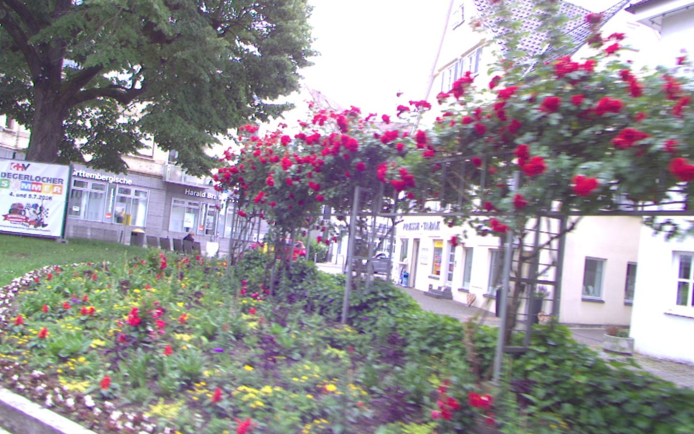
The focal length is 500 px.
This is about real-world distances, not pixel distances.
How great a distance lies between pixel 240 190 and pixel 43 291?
394cm

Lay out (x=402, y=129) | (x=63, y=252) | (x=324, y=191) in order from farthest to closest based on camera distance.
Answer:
1. (x=63, y=252)
2. (x=324, y=191)
3. (x=402, y=129)

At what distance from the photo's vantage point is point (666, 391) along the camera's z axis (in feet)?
26.5

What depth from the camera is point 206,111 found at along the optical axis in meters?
13.4

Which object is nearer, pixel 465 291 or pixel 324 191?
pixel 324 191

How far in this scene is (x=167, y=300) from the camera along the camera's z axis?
6.05 meters

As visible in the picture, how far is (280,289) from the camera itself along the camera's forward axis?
7.72 metres

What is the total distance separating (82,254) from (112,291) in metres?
5.46

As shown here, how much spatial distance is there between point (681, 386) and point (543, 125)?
298 inches

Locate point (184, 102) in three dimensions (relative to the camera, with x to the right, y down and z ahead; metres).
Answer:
(-4.19, -2.81, 12.83)

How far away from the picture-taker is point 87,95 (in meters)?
14.7

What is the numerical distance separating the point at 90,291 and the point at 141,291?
639mm

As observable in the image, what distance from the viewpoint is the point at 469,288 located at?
19.7 m

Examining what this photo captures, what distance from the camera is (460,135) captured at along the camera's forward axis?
14.7 feet

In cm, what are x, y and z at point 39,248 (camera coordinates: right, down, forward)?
(-683, 68, 1086)

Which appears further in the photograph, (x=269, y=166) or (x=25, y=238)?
(x=25, y=238)

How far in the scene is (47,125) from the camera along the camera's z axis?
13305 millimetres

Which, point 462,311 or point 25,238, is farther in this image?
point 462,311

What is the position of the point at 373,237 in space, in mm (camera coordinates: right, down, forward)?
(301, 232, 5778)

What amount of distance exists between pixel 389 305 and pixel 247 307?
1.72 metres

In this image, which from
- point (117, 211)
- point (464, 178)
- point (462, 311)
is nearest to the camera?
point (464, 178)

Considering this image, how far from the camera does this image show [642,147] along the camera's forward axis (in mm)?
2773

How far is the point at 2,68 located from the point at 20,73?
4.60 feet
